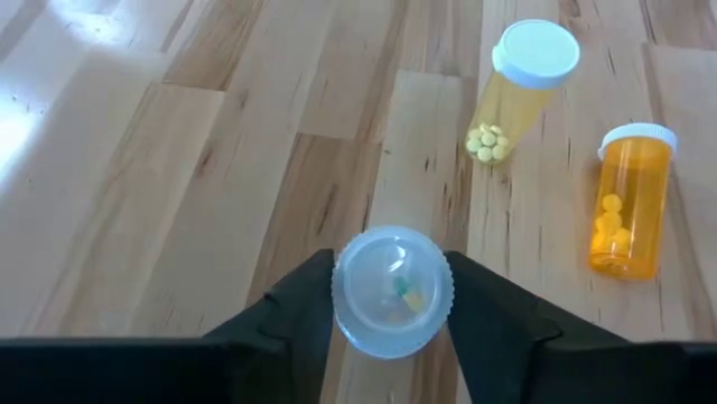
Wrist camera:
1. What's the length of the vector from the orange bottle at pixel [630, 202] to the yellowish bottle at pixel [518, 86], in cm? Return JSON.
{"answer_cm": 7.4}
2. How long is the orange bottle at pixel [630, 202], measured along its longest visible side, in cm? Return JSON.
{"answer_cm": 6.5}
